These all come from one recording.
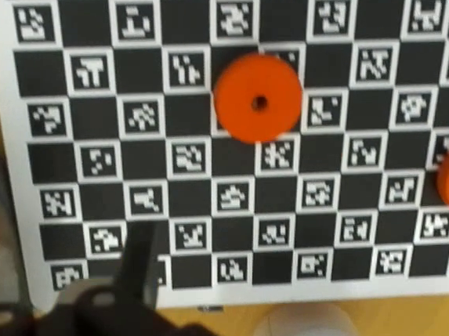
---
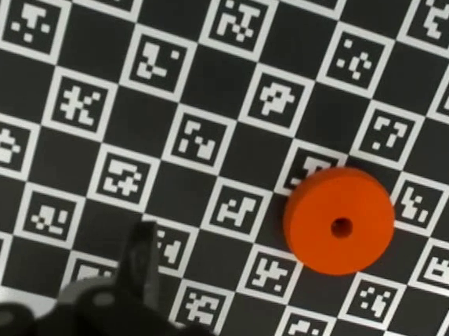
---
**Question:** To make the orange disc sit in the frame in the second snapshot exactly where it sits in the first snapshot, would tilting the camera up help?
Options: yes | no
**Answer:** no

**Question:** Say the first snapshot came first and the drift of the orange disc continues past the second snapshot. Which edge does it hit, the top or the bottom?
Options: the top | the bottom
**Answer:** the bottom

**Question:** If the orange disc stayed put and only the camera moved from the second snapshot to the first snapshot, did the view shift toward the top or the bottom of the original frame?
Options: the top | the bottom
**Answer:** the bottom

